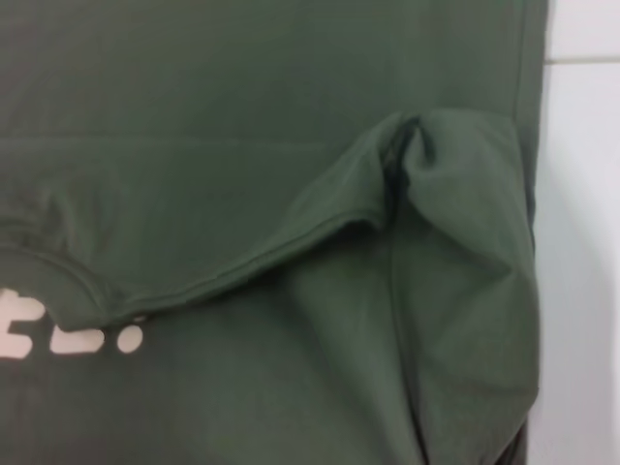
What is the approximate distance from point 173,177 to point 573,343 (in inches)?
8.61

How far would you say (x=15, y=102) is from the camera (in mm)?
396

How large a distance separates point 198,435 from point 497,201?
0.542 feet

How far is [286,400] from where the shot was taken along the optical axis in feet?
0.833

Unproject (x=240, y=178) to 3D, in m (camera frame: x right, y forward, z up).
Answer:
(-0.041, 0.319, 0.030)

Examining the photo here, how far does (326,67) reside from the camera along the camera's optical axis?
0.338m

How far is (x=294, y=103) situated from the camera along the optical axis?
33.3 centimetres

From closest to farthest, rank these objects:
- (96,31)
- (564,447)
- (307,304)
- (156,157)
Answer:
1. (564,447)
2. (307,304)
3. (156,157)
4. (96,31)

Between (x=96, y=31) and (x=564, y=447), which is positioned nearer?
(x=564, y=447)

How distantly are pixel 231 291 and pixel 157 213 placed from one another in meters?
0.068

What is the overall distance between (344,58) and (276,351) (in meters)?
0.173

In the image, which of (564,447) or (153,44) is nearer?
(564,447)

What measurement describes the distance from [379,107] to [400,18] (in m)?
0.063

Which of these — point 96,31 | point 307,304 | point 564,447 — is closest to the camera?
point 564,447

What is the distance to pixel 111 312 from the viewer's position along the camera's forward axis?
29.4 centimetres

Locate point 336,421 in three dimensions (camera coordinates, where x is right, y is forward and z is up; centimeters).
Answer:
(0.9, 24.5, -7.8)

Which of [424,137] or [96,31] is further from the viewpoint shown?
[96,31]

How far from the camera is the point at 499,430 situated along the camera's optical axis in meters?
0.227

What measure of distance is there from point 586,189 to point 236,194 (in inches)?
6.72

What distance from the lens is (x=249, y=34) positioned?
368 mm

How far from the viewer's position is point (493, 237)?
9.82 inches

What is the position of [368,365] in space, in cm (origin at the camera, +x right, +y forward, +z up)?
(2.2, 24.7, -5.5)

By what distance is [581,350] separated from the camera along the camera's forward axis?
0.234 m
